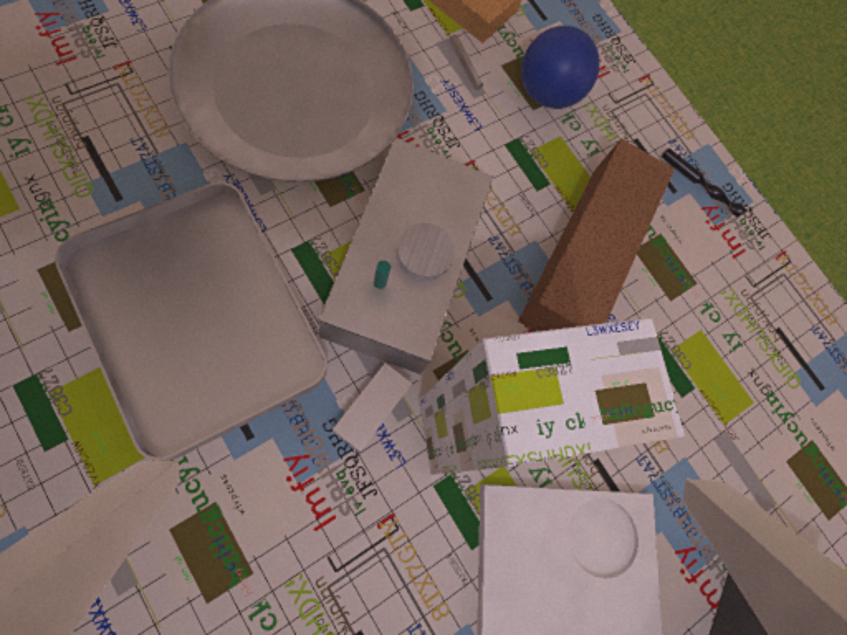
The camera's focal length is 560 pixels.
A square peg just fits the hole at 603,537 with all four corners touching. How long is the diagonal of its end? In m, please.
~0.054 m
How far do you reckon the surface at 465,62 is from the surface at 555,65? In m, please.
~0.087 m
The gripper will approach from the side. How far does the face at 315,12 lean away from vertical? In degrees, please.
~70°
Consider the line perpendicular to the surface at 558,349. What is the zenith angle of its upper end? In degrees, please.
~0°
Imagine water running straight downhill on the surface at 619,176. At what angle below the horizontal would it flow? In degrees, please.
~0°
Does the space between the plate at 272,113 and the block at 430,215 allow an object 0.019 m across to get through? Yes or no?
no
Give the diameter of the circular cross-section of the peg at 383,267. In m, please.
~0.009 m
